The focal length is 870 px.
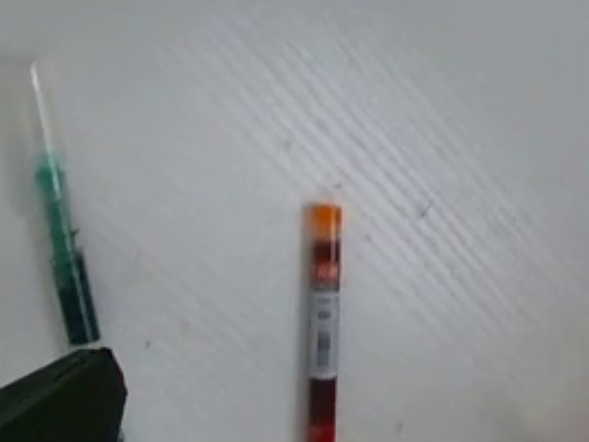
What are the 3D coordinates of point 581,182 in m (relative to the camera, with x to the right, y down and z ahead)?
(0.111, -0.015, 0.325)

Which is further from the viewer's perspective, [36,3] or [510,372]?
[510,372]

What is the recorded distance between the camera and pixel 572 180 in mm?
323

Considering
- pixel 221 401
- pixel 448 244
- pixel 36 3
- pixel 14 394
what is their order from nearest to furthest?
pixel 14 394, pixel 36 3, pixel 221 401, pixel 448 244

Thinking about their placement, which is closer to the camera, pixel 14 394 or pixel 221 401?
pixel 14 394

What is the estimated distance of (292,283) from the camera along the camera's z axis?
292 millimetres

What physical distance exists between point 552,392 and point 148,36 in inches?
7.94

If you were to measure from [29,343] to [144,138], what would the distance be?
0.230ft

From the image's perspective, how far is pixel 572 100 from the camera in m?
0.32

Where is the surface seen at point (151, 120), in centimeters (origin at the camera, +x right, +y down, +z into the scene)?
(-4.2, -3.0, 27.1)

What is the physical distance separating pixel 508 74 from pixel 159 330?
15.1 centimetres

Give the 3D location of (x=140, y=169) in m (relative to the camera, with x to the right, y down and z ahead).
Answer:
(-0.046, -0.015, 0.272)

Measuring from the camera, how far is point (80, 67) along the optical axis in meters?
0.26

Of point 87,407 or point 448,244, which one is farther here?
point 448,244

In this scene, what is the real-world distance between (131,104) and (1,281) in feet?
0.21

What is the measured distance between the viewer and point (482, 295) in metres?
0.32

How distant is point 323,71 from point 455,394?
12.9 cm

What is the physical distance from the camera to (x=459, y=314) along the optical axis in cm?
31.5

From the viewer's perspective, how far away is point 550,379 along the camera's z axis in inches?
13.08

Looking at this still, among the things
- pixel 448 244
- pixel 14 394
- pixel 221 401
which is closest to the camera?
pixel 14 394

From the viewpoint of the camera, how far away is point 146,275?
0.28 metres

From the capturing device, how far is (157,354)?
28.1 cm

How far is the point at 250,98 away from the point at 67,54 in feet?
0.18
